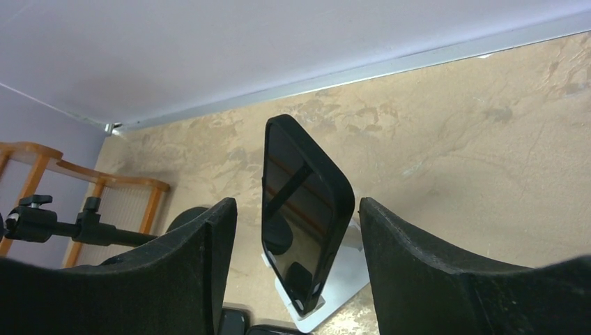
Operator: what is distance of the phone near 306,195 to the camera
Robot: It's about 16.1 centimeters away.
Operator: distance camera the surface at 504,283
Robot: About 4.5 centimeters.
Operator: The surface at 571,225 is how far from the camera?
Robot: 22.8 centimeters from the camera.
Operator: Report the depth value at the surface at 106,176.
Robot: It's 48.0 centimeters away.
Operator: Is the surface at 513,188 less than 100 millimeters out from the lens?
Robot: no
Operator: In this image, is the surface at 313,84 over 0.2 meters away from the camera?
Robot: yes
